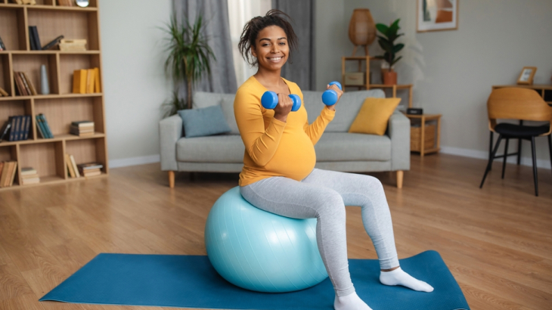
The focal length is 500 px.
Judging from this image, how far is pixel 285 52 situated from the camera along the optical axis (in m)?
1.98

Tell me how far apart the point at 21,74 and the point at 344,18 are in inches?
160

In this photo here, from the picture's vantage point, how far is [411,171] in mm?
4570

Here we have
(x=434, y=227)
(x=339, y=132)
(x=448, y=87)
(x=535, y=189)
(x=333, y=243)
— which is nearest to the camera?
(x=333, y=243)

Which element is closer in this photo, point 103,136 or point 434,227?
point 434,227

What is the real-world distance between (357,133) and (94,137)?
2.45 m

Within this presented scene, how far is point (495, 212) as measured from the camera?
3.22 metres

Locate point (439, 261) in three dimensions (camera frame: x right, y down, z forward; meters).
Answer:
(0.77, 0.50, 2.35)

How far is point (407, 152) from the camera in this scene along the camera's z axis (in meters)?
3.90

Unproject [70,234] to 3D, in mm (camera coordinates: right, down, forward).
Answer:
(-1196, 465, 2910)

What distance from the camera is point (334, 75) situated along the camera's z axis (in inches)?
265

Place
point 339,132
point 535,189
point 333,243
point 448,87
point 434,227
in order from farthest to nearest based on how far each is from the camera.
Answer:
point 448,87 > point 339,132 > point 535,189 > point 434,227 > point 333,243

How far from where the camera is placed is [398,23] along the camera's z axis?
226 inches

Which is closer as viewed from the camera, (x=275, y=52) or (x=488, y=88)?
(x=275, y=52)

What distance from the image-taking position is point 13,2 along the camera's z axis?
13.4 ft

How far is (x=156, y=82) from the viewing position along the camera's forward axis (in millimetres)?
5180

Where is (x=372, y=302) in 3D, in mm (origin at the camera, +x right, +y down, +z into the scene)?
(379, 578, 1962)

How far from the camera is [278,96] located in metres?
1.75

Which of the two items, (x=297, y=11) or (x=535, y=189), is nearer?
(x=535, y=189)

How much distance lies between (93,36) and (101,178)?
128 centimetres

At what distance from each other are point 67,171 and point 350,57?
3318 millimetres

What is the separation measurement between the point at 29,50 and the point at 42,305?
2775 mm

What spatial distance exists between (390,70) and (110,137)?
10.2 feet
